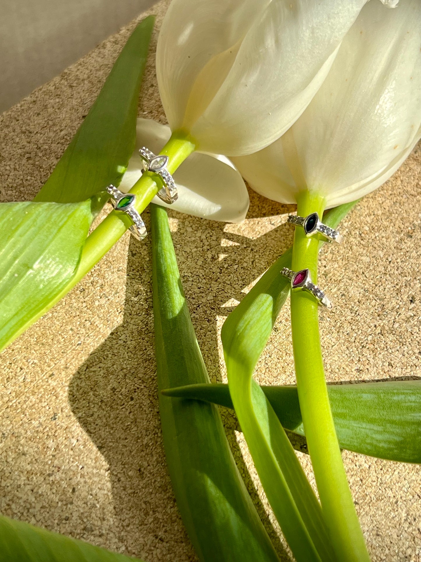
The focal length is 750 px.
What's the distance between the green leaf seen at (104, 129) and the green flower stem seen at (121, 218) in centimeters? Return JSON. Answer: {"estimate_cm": 5.8}
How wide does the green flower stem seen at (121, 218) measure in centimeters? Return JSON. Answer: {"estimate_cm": 0.7}
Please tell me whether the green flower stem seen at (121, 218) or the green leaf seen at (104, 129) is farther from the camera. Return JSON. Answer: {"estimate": "green leaf"}
